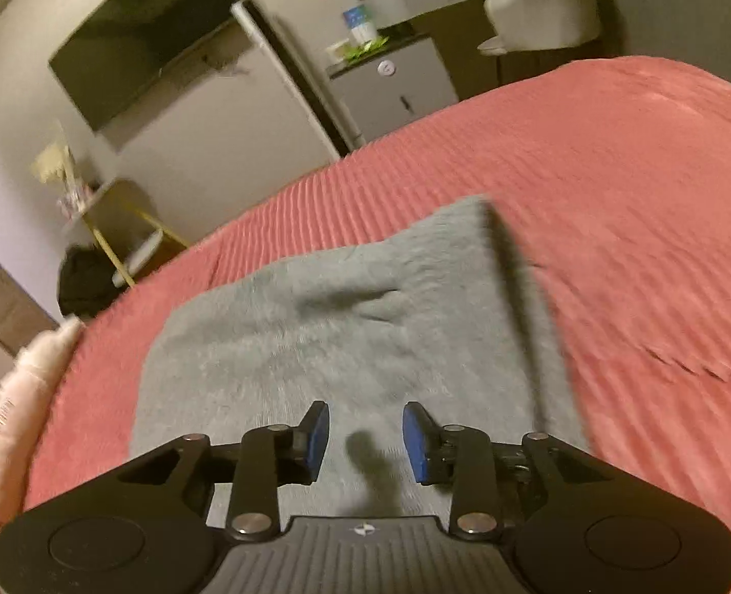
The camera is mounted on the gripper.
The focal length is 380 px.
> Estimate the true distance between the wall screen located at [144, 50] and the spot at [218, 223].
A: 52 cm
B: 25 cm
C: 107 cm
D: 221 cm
C
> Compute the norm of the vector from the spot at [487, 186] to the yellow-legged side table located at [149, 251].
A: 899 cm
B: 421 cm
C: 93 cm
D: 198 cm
D
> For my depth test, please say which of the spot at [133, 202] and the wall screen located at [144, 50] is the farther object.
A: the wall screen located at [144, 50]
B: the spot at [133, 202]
B
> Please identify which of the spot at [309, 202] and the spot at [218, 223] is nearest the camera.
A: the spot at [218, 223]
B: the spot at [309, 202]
B
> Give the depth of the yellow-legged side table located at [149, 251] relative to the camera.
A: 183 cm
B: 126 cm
A
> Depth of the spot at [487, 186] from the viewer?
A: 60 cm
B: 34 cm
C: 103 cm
B
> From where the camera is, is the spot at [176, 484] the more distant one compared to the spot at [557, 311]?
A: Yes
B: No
B
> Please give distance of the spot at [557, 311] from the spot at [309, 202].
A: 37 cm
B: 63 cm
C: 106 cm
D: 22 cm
A
